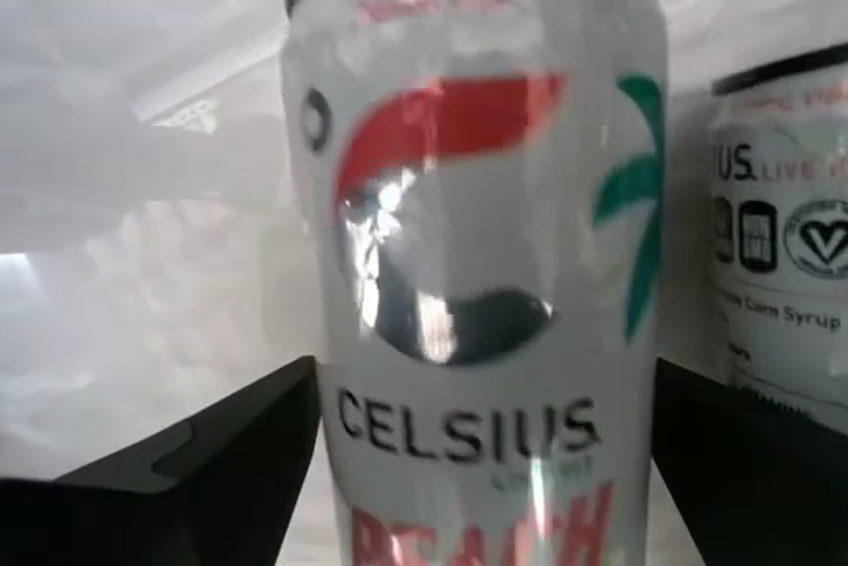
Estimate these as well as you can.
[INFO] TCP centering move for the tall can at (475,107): 0.5 cm left; 5.5 cm up
